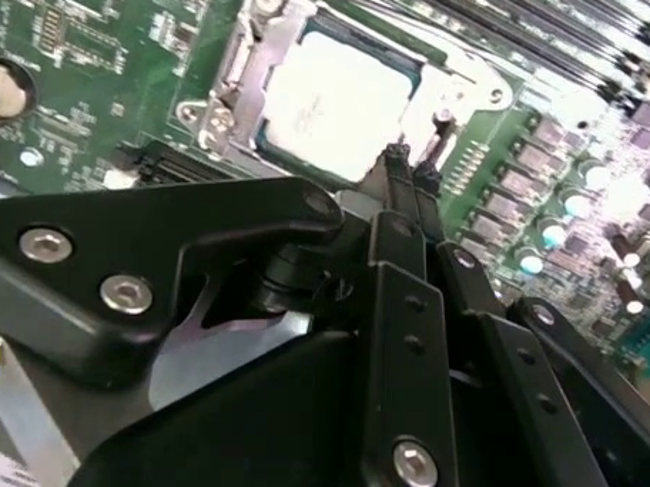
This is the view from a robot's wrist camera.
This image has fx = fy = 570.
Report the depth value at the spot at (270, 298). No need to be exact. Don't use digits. eleven centimetres
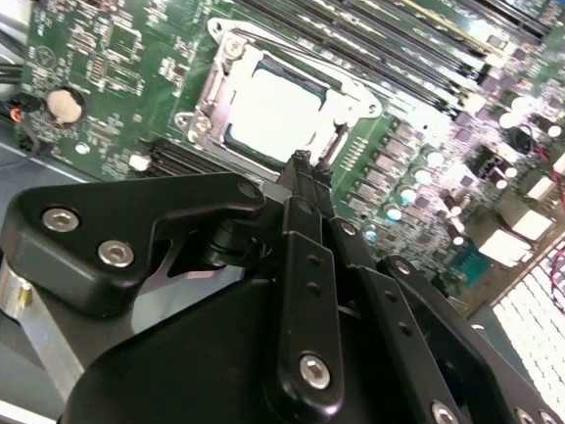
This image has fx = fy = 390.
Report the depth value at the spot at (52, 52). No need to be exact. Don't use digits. twenty-one centimetres
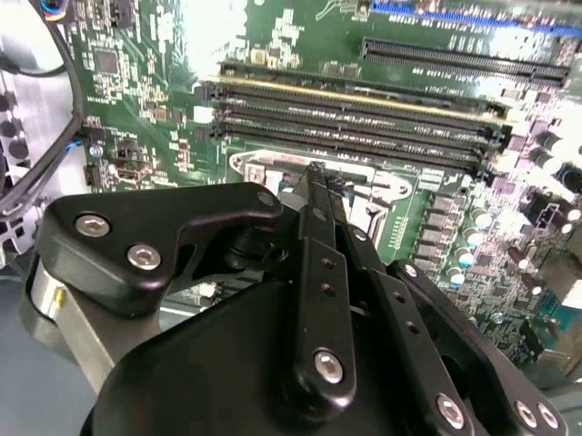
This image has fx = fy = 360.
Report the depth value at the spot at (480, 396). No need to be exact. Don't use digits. eight centimetres
